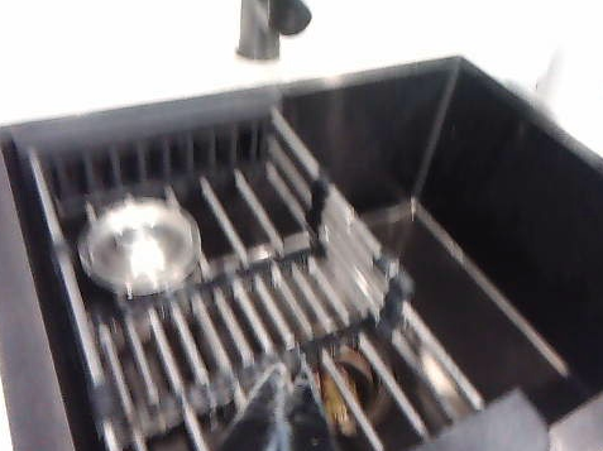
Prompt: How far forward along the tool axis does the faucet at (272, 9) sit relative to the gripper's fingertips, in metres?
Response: 0.411 m

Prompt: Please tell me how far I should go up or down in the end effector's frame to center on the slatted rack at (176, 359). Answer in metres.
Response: down by 0.226 m

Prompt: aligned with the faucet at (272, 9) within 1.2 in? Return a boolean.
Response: false

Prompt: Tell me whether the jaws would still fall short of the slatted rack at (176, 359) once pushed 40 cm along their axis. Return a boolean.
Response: false

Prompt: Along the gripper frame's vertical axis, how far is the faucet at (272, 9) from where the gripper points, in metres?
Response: down by 0.040 m

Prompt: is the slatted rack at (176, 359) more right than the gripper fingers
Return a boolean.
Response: false

